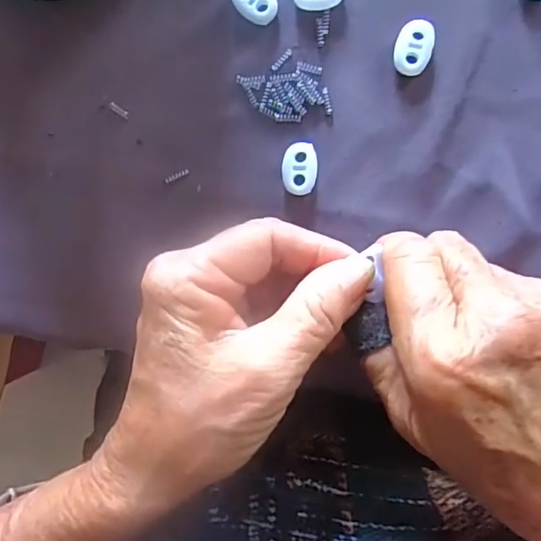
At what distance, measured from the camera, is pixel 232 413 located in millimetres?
171

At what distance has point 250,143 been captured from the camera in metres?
0.23

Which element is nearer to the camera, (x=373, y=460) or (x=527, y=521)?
(x=527, y=521)

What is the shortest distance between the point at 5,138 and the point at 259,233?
0.14 metres

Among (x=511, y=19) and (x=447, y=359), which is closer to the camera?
(x=447, y=359)

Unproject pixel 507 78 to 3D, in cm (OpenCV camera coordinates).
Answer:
(10.0, -8.2, 22.1)

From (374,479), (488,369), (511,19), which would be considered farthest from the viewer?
(374,479)

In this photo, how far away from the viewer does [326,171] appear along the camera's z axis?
231 mm

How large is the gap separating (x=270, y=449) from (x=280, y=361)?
94mm

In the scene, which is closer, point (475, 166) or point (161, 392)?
point (161, 392)

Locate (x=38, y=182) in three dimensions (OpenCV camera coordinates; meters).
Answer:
(-0.113, -0.043, 0.247)

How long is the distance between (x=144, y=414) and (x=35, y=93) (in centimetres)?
16.3

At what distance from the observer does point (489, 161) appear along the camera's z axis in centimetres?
22.3

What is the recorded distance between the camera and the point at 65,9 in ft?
0.76

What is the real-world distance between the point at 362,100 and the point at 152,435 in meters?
0.16

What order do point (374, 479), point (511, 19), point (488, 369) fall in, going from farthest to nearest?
point (374, 479) > point (511, 19) > point (488, 369)

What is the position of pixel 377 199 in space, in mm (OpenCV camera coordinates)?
(47, -31, 230)

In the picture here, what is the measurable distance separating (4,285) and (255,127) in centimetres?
14.7

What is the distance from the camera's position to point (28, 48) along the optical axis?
238mm

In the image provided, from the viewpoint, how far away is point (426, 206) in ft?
0.75

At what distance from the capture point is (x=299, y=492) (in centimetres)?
23.5

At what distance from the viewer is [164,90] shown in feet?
0.76

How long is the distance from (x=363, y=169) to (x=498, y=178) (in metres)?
0.06
